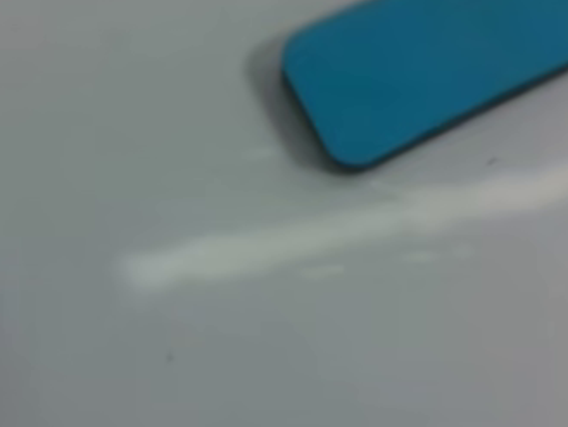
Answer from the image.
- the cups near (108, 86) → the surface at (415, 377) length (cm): not in the image
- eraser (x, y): (458, 37)
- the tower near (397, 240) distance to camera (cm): can't see any tower
